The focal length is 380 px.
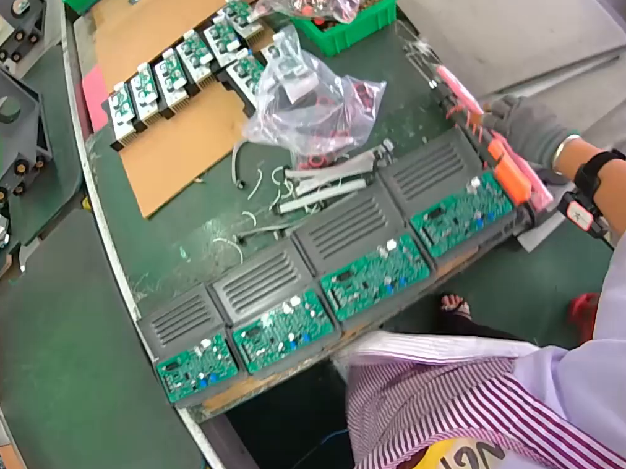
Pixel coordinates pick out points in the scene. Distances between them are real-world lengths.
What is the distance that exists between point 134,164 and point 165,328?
0.33 meters

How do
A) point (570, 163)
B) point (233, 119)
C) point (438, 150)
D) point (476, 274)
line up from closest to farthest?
1. point (570, 163)
2. point (438, 150)
3. point (233, 119)
4. point (476, 274)

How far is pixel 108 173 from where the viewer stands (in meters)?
0.70

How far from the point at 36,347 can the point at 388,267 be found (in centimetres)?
74.4

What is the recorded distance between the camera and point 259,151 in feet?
2.11

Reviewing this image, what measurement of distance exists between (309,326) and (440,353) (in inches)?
7.22

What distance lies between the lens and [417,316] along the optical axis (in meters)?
1.22

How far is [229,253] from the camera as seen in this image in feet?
2.02

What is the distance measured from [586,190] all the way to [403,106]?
0.35 m

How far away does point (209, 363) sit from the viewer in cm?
53.3

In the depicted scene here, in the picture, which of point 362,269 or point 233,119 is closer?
point 362,269

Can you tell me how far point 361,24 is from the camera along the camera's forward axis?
602 millimetres

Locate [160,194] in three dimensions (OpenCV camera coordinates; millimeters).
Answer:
(-279, -70, 654)

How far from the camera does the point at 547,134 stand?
1.307 ft

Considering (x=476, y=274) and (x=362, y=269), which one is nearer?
(x=362, y=269)

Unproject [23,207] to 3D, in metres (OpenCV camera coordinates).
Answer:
(-0.728, -0.061, 0.746)

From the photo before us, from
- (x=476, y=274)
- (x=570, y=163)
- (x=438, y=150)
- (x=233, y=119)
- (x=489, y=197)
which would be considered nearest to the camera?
(x=570, y=163)

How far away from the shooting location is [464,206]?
504 mm

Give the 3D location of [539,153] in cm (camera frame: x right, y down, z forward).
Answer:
(28.0, -10.0, 40.4)

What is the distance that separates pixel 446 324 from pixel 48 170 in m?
1.25

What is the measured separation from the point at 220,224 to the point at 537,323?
45.65 inches

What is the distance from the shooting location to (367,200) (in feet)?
1.83

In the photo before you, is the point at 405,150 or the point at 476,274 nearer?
the point at 405,150
